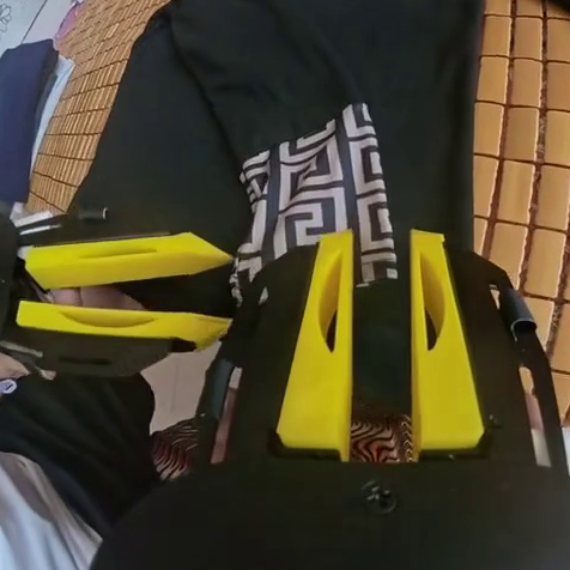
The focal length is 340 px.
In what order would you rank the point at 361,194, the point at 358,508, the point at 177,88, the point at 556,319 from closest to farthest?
the point at 358,508 → the point at 556,319 → the point at 361,194 → the point at 177,88

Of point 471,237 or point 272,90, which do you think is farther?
point 272,90

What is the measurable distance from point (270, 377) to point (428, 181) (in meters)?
0.158

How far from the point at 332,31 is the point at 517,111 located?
6.42 inches

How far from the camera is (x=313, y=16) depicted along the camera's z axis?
230mm

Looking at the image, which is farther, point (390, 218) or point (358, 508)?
point (390, 218)

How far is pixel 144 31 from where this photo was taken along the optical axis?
0.375 metres

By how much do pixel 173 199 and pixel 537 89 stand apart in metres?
0.299

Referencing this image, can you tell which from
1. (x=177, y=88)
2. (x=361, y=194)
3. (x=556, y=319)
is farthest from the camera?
(x=177, y=88)

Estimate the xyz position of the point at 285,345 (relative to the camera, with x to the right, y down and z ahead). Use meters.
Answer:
(0.000, 0.015, 0.082)

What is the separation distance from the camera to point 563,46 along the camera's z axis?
0.127 m

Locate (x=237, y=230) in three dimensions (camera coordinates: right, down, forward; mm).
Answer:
(-37, -40, 257)

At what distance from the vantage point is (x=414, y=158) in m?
0.184

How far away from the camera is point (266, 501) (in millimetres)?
52

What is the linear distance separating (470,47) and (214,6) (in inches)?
11.44

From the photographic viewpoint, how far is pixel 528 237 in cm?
14.9

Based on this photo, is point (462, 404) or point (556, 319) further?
point (556, 319)

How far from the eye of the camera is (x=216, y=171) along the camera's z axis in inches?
10.80

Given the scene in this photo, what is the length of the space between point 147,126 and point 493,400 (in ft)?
1.248

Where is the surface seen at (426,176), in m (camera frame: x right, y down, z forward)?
(0.083, -0.064, 0.180)

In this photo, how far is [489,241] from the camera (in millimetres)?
161

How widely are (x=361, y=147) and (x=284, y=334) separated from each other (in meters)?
0.158

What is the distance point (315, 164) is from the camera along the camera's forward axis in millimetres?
217
